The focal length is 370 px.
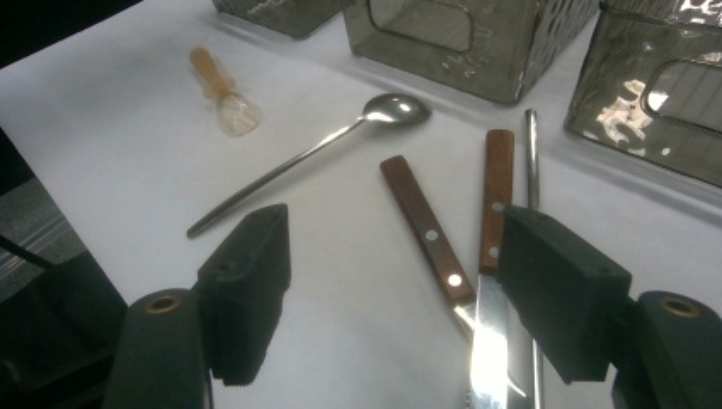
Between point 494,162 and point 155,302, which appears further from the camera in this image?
point 494,162

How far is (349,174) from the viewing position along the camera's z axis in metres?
0.24

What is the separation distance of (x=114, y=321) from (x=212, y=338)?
0.874 feet

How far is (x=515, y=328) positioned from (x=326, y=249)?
10.1cm

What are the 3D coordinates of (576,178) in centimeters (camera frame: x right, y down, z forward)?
(12.1, -1.5, 20.7)

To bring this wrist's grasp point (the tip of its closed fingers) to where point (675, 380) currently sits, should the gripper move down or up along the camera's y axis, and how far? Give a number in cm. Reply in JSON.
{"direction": "down", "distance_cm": 1.7}

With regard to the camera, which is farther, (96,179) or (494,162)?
(96,179)

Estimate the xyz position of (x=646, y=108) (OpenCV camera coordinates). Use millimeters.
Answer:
(144, -49, 185)

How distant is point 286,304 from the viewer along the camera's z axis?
189 mm

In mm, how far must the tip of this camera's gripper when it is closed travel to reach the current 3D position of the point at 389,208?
103

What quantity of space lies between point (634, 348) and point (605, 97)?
0.18m

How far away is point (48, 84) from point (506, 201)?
44.7 cm

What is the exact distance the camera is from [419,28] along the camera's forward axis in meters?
0.25

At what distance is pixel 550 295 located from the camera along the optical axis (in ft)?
0.25

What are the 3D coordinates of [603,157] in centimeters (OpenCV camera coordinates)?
(14.1, -2.7, 21.3)

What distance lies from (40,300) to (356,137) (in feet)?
0.96

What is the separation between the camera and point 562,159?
21.7 cm

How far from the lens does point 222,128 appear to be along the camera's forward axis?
0.935 ft

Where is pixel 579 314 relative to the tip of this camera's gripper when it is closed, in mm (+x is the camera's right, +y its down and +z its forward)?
(31, 13, -45)

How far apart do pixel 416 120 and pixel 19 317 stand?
34.5 cm

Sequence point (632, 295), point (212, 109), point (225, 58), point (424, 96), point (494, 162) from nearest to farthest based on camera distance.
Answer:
1. point (632, 295)
2. point (494, 162)
3. point (424, 96)
4. point (212, 109)
5. point (225, 58)

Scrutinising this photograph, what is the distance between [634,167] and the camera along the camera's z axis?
0.20 meters

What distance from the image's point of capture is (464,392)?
6.02 inches

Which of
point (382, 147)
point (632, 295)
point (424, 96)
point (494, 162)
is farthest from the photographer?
point (424, 96)

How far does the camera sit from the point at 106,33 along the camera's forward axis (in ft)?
1.39

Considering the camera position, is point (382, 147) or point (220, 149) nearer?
point (382, 147)

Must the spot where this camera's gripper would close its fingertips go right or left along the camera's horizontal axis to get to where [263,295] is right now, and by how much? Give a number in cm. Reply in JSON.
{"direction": "left", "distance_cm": 3.0}
